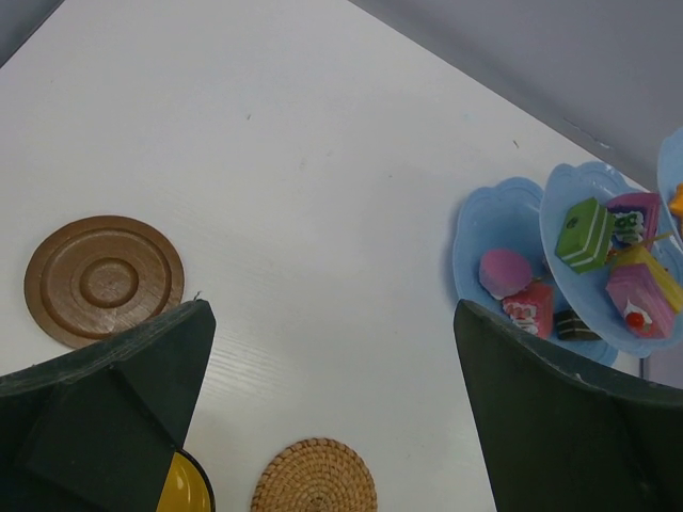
Tell me the gap between the fingertips and the woven coaster at (316, 475). Answer in millimetres. -> 251
The darker brown coaster at (102, 274) sideways from the fingers: how far? Answer in millimetres. -> left by 186
how much further forward from the fingertips to the darker brown coaster at (102, 274)
Answer in millimetres. -> 110
